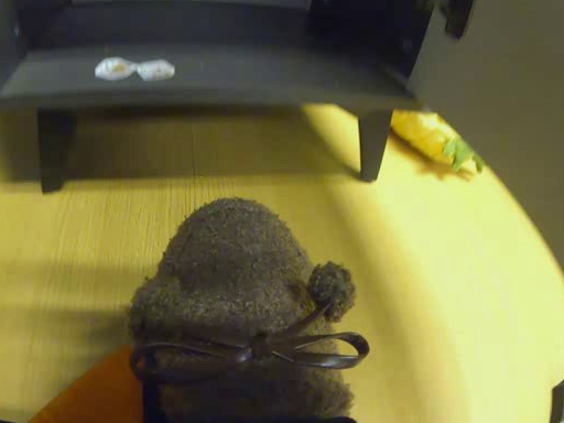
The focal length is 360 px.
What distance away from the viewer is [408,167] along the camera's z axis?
1.375 feet

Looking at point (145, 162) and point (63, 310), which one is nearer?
point (63, 310)

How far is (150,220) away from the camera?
278 mm

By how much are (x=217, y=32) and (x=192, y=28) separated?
0.087ft

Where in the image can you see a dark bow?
[253,350]

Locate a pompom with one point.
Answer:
(331, 285)

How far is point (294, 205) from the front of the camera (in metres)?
0.331

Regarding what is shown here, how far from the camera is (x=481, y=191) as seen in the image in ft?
1.419

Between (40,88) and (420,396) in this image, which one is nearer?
(40,88)

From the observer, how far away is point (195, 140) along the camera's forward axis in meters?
0.364

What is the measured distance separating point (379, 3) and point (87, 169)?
14.09 inches

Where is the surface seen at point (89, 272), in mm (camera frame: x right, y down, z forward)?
(-135, 53, 230)

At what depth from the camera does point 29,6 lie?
205 millimetres

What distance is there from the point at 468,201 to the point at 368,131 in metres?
0.178

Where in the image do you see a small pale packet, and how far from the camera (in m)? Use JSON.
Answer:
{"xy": [155, 71], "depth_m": 0.220}

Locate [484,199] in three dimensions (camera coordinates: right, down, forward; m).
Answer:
(0.271, -0.012, 0.421)

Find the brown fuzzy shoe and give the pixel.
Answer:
(238, 310)

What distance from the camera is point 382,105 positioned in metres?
0.273

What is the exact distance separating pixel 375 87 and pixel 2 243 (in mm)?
335

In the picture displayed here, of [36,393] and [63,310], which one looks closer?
[36,393]

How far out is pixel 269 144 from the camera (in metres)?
0.388
